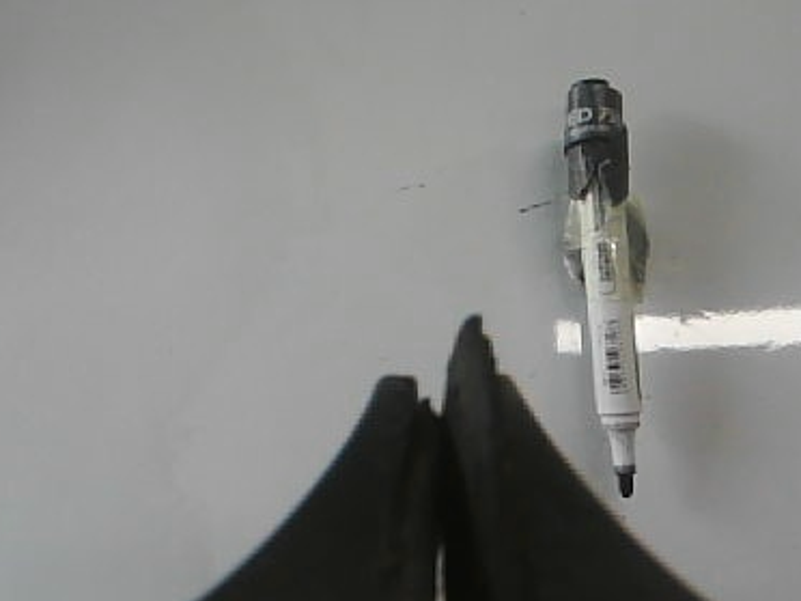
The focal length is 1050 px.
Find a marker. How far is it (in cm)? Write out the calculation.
Position in the image: (603, 214)
Opposite edges: (584, 80), (636, 429)
Size in pixels = sqrt((636 - 584)^2 + (429 - 80)^2) = 353 px
True size: about 11.6 cm
Depth = focal length * true size / size in pixels = 1050 * 11.6 / 353 = 34.5 cm
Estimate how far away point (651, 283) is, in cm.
37.1
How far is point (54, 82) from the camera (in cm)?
39.7
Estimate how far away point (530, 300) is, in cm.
37.2
